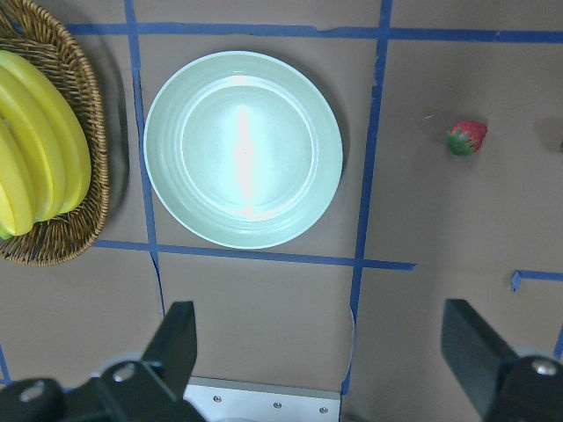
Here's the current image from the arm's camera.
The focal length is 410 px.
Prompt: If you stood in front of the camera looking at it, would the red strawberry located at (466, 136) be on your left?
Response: yes

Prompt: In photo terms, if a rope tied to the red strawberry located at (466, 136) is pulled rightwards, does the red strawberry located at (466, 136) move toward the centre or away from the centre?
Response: away from the centre

